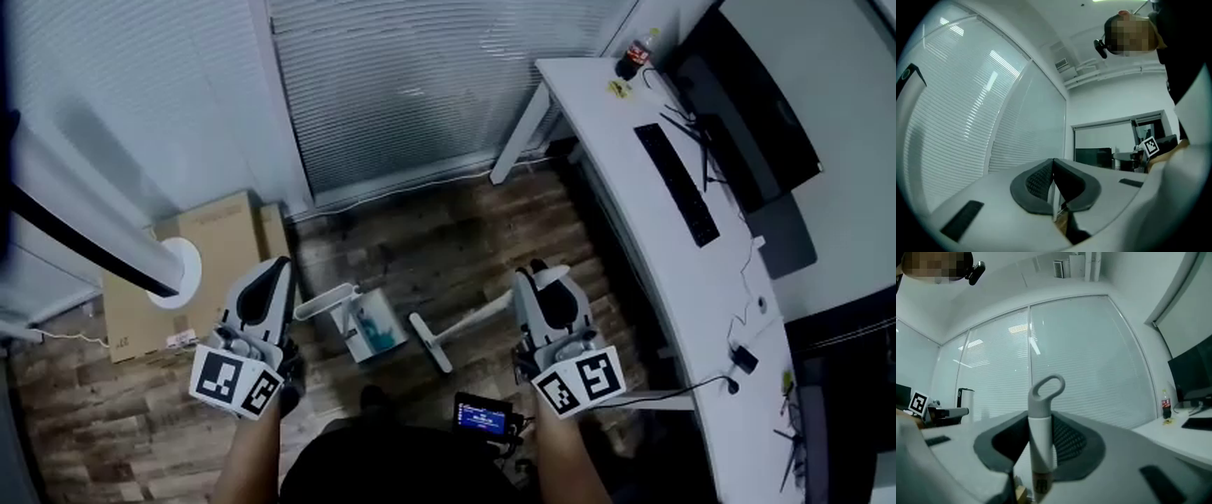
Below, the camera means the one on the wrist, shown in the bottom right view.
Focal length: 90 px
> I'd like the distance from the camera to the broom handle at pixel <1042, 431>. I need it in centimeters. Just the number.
9.3
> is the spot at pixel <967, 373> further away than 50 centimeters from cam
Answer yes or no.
yes
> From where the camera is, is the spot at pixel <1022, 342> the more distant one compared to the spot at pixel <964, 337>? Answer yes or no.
no
